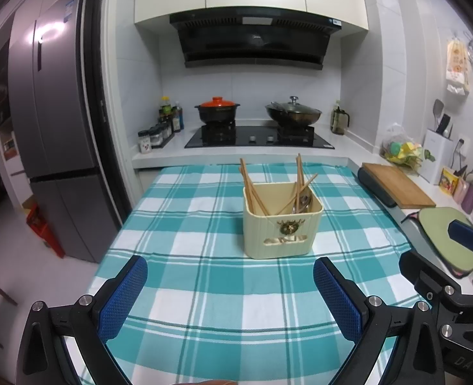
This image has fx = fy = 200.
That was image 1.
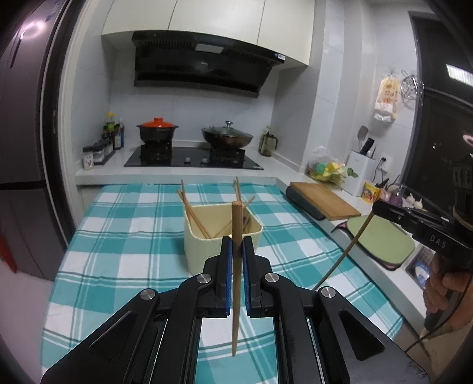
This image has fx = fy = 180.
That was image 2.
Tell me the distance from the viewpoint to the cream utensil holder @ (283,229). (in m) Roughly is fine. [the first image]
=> 0.38
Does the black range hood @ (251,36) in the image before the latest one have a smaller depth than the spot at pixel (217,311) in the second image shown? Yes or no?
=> no
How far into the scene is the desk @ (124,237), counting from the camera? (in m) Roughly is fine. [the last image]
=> 0.45
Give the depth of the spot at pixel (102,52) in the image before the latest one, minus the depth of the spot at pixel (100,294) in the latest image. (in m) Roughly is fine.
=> 0.25
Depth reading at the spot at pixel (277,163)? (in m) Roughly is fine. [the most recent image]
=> 1.23
